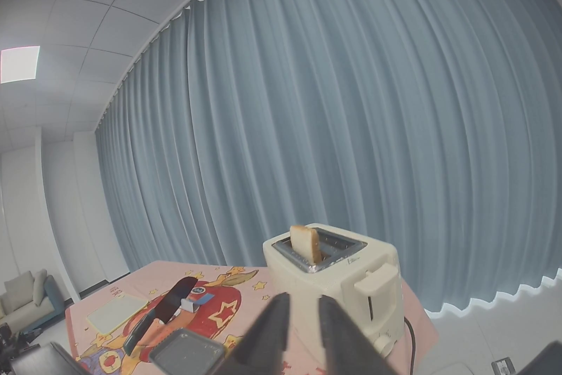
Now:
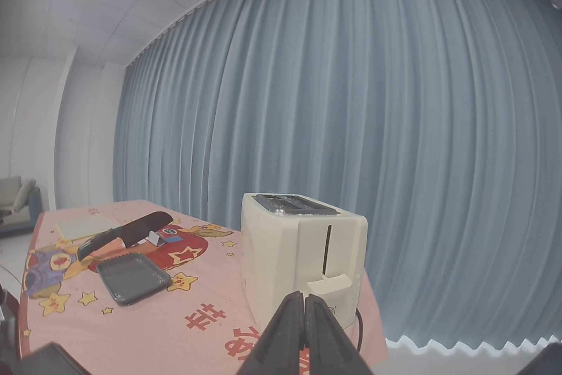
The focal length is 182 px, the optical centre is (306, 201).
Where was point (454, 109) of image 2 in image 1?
[428, 74]
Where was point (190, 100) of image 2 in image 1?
[167, 145]
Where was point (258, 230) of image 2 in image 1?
[300, 295]
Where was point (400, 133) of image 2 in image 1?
[383, 115]
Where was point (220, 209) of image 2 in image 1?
[234, 244]
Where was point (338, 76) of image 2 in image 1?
[304, 78]
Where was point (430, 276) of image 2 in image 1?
[453, 242]
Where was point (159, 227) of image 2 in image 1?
[188, 292]
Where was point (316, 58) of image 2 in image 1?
[276, 66]
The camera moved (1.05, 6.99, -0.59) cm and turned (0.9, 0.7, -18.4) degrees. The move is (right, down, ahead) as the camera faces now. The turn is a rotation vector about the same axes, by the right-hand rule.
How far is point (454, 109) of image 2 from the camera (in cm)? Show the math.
In image 1: (428, 74)
Lens distortion: too large to triangulate
Estimated depth ≈ 68.0 cm
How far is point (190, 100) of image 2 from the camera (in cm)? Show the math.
In image 1: (167, 145)
Lens distortion: too large to triangulate
Estimated depth ≈ 129.1 cm
